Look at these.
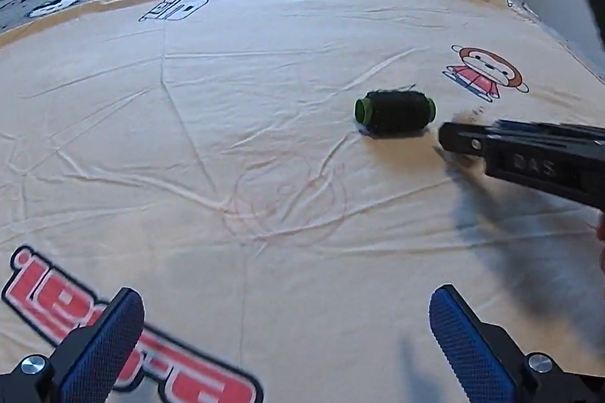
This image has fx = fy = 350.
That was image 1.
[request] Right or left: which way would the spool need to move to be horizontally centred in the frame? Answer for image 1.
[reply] left
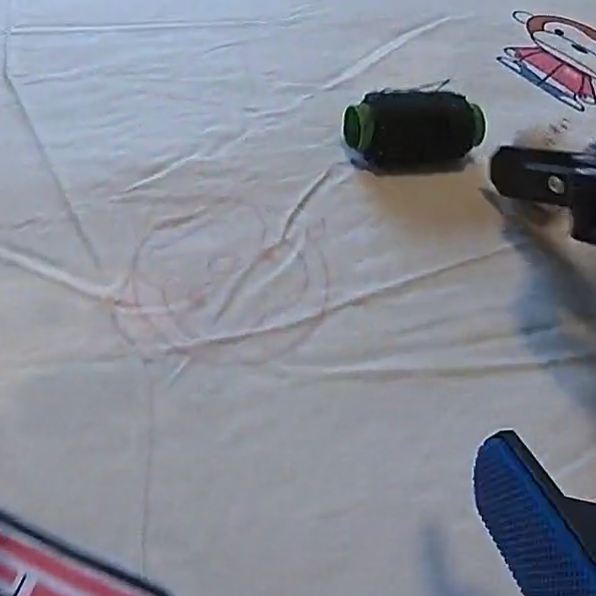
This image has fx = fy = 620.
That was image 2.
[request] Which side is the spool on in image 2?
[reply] right
